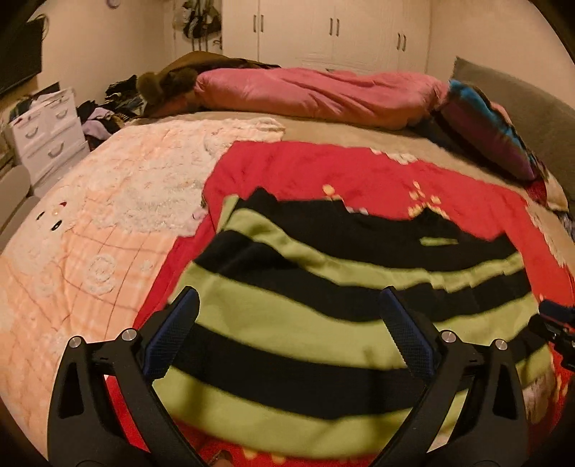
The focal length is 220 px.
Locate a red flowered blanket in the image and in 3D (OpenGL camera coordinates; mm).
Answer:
(323, 172), at (59, 93, -353)

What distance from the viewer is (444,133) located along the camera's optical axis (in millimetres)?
575

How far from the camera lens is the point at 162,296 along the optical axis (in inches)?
7.23

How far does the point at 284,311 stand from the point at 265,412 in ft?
0.241

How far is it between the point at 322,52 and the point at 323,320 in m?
2.583

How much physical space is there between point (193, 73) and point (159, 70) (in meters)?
2.310

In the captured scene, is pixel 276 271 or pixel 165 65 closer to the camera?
pixel 276 271

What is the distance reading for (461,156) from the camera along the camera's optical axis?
0.573m

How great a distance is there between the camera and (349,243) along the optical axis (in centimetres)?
21.4

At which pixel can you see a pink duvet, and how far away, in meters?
(316,92), 0.606 meters

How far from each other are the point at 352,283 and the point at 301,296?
0.051 metres

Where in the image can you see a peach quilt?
[89,233]

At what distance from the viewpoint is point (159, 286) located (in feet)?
0.630

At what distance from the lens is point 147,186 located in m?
0.333

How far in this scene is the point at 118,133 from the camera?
616 mm

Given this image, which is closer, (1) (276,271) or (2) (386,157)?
(1) (276,271)

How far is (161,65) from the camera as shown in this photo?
6.482 ft

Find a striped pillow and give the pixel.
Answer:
(492,132)

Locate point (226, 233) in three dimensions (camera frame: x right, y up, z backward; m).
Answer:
(-0.049, -0.004, -0.175)

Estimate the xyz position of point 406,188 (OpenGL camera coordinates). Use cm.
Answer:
(20.7, 7.0, -34.1)

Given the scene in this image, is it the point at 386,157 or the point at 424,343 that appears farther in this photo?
the point at 386,157
